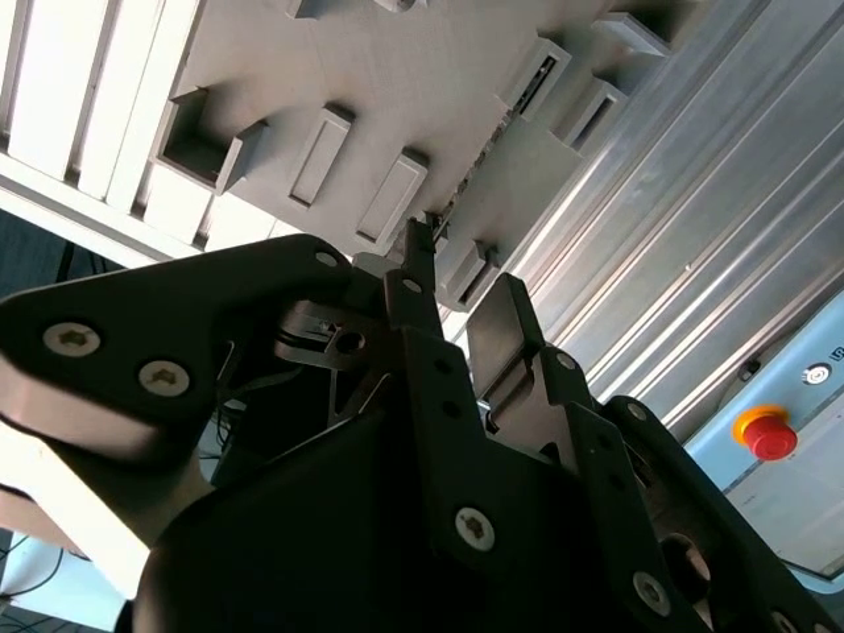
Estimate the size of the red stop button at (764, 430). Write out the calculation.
True size ≈ 3.6 cm
Edge pixels: (764, 405), (764, 460)
Apparent size = 460 − 405 = 55 px
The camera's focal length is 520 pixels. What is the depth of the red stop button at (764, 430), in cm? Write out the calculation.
Distance from the camera = focal length × true size / apparent size = 520 × 3.6 / 55 = 34.0 cm
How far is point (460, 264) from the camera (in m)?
0.325
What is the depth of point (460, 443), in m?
0.080
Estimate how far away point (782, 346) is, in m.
0.335
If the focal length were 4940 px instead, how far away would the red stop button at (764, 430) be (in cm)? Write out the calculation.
Distance from the camera = focal length × true size / apparent size = 4940 × 3.6 / 55 = 323.3 cm
